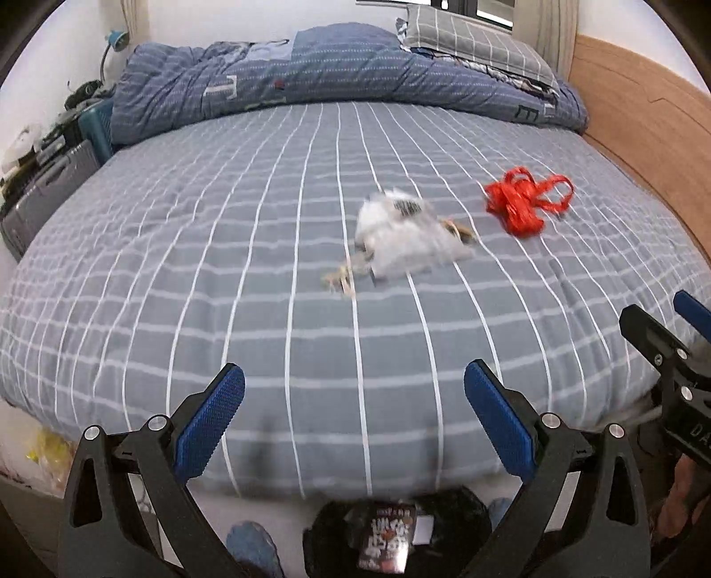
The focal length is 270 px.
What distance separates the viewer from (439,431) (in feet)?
0.51

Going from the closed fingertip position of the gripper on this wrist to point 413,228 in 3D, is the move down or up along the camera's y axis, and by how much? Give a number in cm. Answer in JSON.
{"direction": "up", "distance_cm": 9.2}

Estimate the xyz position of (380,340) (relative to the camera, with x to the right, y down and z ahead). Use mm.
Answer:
(19, 33, 186)

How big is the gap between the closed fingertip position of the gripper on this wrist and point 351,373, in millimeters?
46

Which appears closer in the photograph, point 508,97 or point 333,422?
point 333,422

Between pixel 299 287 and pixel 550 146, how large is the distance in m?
0.89

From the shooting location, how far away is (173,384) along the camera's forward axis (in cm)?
16.1

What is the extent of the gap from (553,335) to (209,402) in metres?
0.25

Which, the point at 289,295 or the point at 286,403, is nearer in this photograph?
the point at 286,403

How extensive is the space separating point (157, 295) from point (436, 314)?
24.4cm

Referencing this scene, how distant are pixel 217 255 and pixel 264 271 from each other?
0.06 metres

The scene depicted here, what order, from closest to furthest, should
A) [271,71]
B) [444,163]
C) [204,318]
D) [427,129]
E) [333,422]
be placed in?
[333,422] → [204,318] → [444,163] → [427,129] → [271,71]

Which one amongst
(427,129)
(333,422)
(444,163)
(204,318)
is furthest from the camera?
(427,129)

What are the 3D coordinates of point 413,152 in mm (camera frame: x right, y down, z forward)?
(107, -244, 427)

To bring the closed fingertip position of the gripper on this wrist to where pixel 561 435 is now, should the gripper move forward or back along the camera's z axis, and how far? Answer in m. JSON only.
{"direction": "back", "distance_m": 0.077}

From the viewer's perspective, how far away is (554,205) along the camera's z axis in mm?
318

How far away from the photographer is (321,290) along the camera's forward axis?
0.727 feet

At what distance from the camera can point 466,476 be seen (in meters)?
0.15

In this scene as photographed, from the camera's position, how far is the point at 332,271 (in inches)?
9.30

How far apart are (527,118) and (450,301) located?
3.427ft

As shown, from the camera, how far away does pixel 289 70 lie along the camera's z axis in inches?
24.49

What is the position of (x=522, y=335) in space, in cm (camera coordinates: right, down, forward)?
(13.5, 3.4, 18.6)

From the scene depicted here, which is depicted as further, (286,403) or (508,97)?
(508,97)

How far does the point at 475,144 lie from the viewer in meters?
0.50

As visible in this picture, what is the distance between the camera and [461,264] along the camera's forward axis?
240 millimetres

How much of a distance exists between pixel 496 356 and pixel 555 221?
0.28 metres

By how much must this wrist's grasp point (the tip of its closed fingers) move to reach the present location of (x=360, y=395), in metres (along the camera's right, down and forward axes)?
(0.005, 0.030, 0.035)
